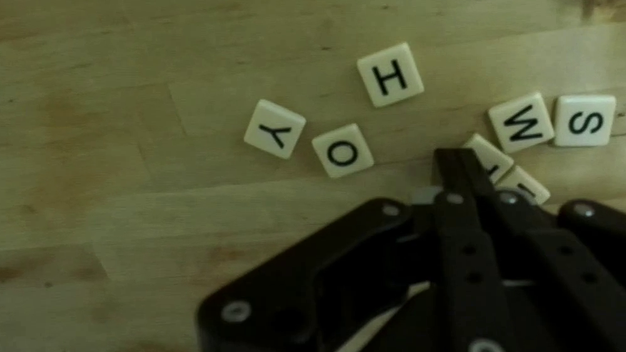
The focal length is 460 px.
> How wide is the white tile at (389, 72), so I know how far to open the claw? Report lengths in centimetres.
1.9 cm
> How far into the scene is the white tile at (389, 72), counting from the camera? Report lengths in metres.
0.157 m
